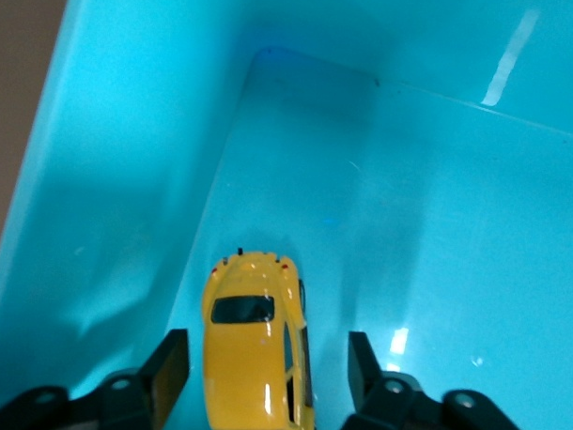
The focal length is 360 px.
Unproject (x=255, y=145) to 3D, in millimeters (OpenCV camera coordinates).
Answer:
(-16, -34, 180)

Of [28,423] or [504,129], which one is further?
[504,129]

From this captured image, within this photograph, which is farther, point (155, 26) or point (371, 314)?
point (371, 314)

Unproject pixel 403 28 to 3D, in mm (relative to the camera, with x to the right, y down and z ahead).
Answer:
(42, -66, 128)

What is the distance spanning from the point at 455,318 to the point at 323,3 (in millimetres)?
147

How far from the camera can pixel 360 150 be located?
6.80 inches

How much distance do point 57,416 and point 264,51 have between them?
164 mm

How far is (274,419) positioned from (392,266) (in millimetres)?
84

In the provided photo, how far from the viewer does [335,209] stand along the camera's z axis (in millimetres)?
176

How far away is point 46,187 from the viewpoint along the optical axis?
0.088m

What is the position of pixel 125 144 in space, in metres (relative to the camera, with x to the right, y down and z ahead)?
(-0.049, -0.022, 0.111)

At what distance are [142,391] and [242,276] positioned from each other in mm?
59

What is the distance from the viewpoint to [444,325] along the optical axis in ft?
0.556

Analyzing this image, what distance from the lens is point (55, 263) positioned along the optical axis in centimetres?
10.1

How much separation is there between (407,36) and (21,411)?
0.556 feet

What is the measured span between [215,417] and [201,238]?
0.082m

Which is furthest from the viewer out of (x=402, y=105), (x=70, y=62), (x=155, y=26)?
(x=402, y=105)

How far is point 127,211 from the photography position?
0.411 feet

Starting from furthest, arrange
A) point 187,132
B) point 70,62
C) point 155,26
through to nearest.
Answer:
point 187,132 > point 155,26 > point 70,62

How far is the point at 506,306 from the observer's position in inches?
6.50

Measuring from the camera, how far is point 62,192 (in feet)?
0.307

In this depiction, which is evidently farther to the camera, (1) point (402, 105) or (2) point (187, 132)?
(1) point (402, 105)

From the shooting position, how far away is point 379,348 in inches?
6.87
